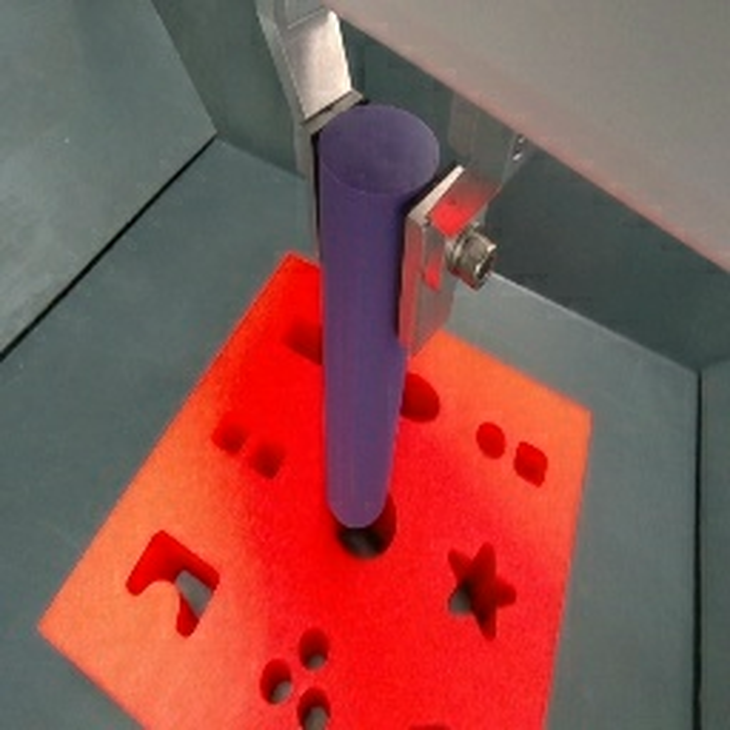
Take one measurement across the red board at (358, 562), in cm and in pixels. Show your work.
True size ≈ 22.9 cm
Edge pixels: (154, 451), (552, 668)
Apparent size = √((552 - 154)² + (668 - 451)²) = 453 px
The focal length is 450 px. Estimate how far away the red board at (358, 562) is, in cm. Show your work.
Depth = focal length × true size / apparent size = 450 × 22.9 / 453 = 22.7 cm
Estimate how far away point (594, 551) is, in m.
0.297
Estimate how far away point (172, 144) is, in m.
0.443
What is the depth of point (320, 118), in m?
0.124
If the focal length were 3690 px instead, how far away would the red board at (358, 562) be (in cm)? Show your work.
Depth = focal length × true size / apparent size = 3690 × 22.9 / 453 = 186.5 cm
